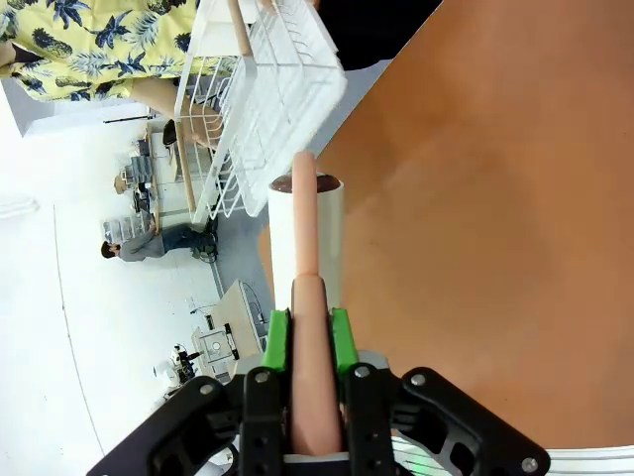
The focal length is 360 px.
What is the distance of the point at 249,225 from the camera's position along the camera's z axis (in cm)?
394.7

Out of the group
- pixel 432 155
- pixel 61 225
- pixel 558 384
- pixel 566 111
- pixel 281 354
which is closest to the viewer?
pixel 281 354

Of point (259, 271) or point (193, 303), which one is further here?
point (193, 303)

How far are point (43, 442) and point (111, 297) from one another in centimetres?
260.8

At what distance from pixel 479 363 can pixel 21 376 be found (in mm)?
5930

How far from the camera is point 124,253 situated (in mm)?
4708

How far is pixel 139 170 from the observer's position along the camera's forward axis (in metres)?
4.675

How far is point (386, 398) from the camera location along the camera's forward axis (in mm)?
101

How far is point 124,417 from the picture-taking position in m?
4.288

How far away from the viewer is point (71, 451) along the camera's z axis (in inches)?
145.40

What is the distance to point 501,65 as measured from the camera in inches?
13.24

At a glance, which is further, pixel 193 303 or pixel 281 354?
pixel 193 303

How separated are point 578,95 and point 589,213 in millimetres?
120

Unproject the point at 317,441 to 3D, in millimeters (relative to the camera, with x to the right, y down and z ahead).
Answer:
(0, 58, 94)

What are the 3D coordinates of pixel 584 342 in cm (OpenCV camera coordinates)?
(29.3, 10.8, 30.5)

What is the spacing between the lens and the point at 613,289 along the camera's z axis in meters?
0.271

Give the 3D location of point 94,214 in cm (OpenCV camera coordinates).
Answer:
(-361.7, -47.5, 501.2)

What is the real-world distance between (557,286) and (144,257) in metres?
5.354

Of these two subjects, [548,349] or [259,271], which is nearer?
[548,349]

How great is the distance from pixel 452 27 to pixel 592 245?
0.310 metres

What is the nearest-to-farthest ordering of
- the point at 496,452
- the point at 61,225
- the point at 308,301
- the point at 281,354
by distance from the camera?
the point at 496,452, the point at 281,354, the point at 308,301, the point at 61,225

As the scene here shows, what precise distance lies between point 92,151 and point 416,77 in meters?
5.433

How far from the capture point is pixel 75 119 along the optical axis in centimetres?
391.7
